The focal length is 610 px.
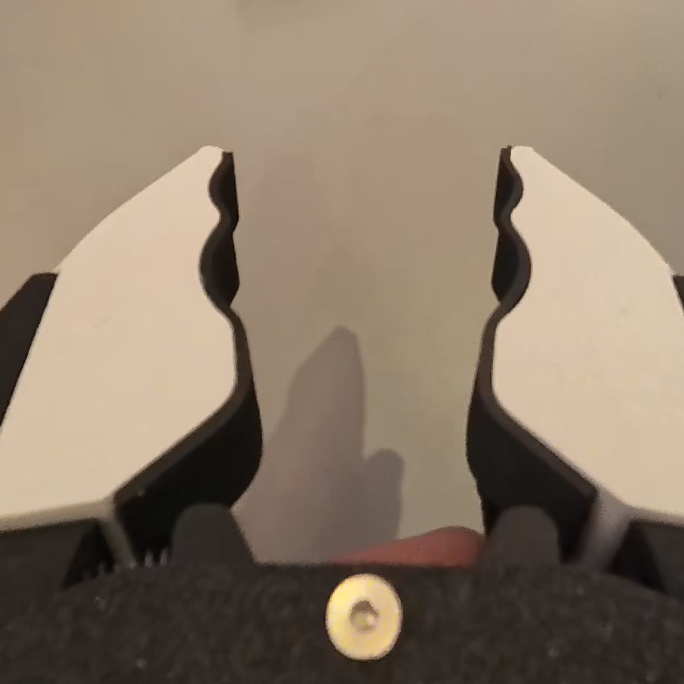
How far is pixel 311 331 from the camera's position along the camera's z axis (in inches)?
8.16

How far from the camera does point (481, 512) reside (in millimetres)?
197

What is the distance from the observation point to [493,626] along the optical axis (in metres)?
0.055

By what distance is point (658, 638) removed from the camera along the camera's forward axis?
5.4cm

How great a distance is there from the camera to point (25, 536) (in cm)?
6.7

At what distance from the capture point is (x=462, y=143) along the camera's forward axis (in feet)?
0.764

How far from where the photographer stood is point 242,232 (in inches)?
8.43

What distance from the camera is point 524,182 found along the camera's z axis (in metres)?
0.107
